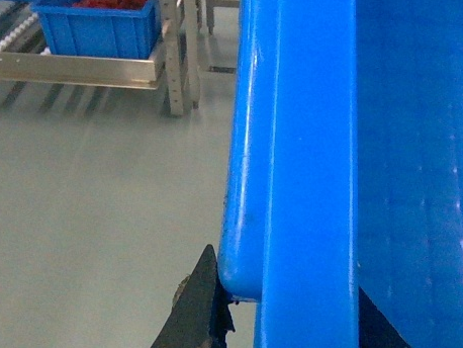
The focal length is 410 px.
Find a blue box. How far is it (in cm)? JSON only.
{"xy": [99, 32], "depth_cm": 126.5}
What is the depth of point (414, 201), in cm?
23.6
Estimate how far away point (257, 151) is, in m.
0.073
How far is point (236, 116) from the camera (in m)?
0.076
